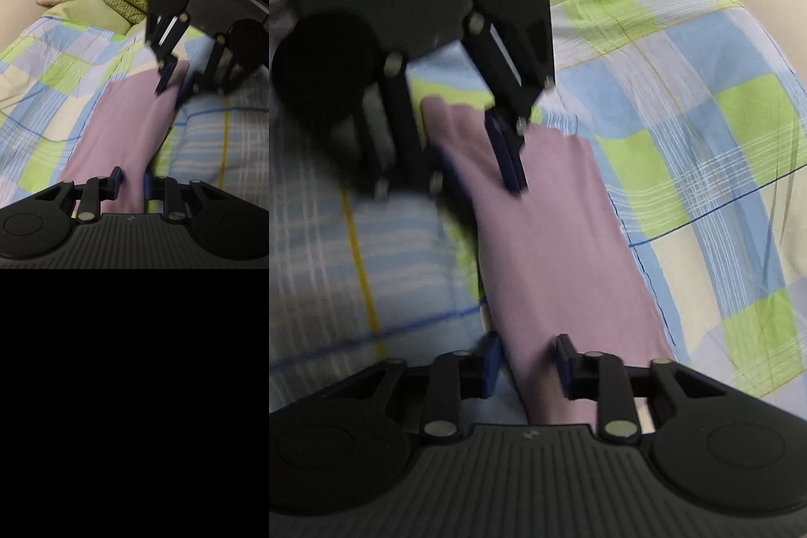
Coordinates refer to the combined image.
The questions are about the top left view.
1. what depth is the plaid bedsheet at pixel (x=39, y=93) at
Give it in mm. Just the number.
455
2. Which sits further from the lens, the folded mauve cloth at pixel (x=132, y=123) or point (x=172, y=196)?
folded mauve cloth at pixel (x=132, y=123)
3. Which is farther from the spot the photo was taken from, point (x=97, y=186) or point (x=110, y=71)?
point (x=110, y=71)
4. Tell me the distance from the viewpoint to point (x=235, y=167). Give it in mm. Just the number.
95
